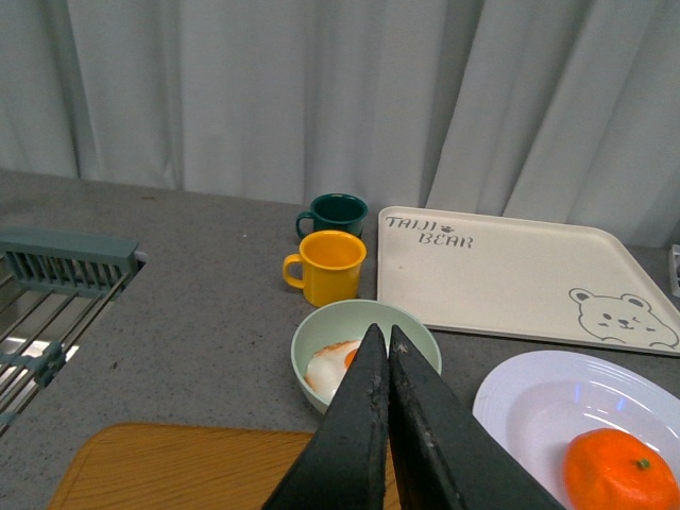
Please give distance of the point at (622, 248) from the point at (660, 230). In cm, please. 7.8
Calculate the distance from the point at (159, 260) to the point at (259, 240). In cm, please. 13.9
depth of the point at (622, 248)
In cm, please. 65.1
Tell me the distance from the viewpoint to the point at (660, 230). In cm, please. 66.5
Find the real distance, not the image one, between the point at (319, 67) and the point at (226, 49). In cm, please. 13.0
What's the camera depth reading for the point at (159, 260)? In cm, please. 56.9
